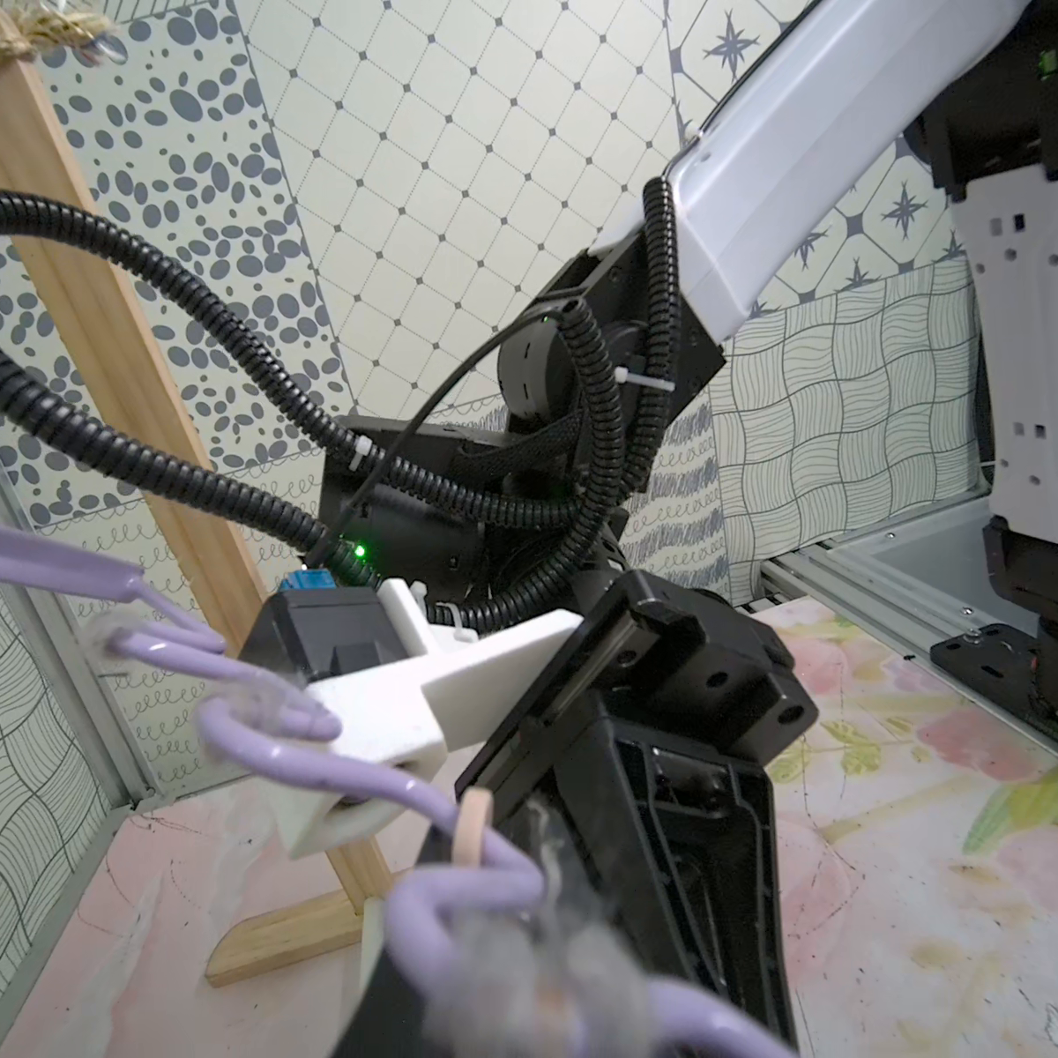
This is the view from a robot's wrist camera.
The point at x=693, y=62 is 0.47 m above the work surface.
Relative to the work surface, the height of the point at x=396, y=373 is 0.30 m.
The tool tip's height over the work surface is 0.27 m.
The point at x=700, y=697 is 0.23 m above the work surface.
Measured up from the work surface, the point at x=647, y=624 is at 0.25 m.
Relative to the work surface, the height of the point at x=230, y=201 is 0.46 m.
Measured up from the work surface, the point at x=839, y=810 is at 0.00 m.
